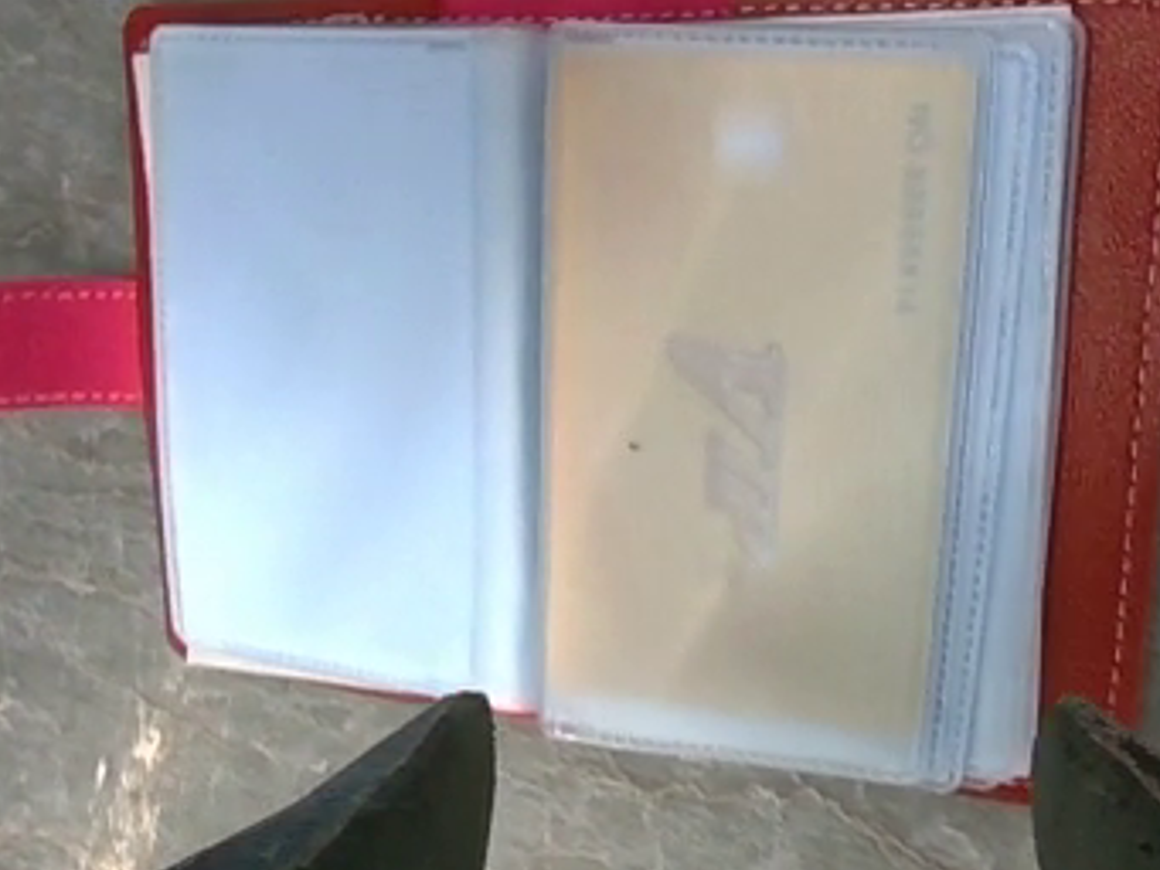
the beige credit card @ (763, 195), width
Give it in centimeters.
approx. 5.5 centimeters
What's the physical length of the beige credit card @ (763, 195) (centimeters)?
approx. 9.2 centimeters
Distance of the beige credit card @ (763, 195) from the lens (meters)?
approx. 0.167 meters
